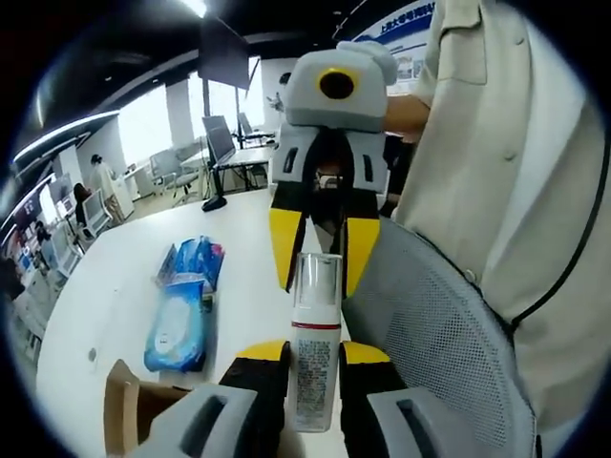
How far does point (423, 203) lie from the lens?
9.72 inches

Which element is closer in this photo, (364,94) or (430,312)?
(364,94)

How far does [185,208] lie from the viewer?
696 millimetres

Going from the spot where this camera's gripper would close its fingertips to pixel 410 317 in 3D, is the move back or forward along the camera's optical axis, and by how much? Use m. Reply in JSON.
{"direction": "forward", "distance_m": 0.112}

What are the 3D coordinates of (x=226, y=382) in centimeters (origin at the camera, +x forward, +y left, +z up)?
(5.9, 3.4, -5.0)

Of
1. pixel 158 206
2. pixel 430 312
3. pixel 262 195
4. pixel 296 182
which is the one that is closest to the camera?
pixel 296 182

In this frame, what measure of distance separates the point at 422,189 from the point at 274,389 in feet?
0.939

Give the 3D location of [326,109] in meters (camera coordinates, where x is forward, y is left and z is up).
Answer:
(0.119, -0.008, 0.101)

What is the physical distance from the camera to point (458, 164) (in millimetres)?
189

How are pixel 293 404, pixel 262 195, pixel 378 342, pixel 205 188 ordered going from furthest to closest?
pixel 205 188 > pixel 262 195 > pixel 378 342 > pixel 293 404

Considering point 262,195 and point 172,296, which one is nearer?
point 172,296

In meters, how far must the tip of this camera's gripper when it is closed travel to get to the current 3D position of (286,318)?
0.213

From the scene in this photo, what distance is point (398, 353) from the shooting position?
0.238m

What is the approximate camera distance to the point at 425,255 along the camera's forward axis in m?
0.232

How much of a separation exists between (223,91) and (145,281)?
393.1cm

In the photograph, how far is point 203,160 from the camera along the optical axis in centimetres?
169.0

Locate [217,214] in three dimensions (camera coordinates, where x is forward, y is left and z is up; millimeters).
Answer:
(626, 337, 122)

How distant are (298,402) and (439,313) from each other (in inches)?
7.73

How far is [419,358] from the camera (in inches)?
8.35

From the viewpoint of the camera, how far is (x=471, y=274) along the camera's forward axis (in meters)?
0.175

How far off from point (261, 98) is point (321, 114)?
171.70 inches

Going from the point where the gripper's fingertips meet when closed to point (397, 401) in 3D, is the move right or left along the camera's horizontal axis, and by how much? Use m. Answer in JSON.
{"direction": "right", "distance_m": 0.030}

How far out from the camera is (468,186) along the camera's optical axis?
0.588ft

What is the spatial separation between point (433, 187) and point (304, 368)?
26.0 centimetres

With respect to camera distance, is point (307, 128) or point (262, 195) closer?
point (307, 128)

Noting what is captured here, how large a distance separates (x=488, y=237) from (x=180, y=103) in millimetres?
4918

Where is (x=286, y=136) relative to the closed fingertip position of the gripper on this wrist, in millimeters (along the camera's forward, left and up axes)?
(10, 19, 136)
